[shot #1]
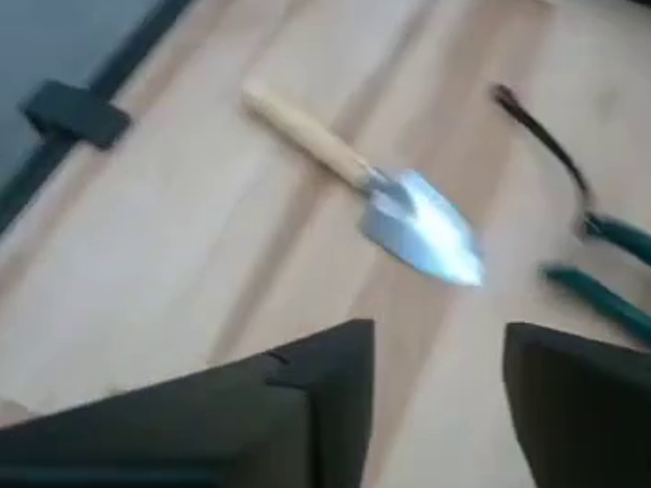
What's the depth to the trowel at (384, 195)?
33.7 cm

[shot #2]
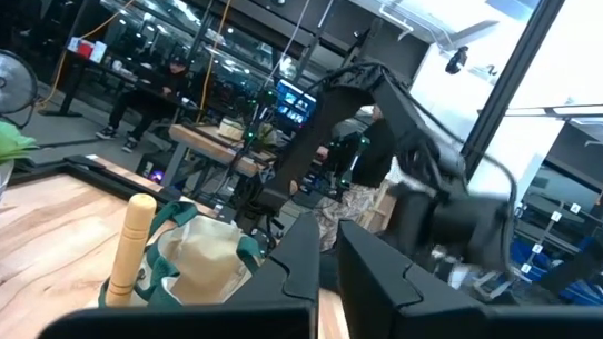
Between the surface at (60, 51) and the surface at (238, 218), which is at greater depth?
the surface at (60, 51)

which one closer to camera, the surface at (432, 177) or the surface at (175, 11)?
the surface at (432, 177)

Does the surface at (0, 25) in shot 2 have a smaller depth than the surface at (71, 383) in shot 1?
no

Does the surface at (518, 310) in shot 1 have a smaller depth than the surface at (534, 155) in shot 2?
yes

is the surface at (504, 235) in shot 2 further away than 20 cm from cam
yes

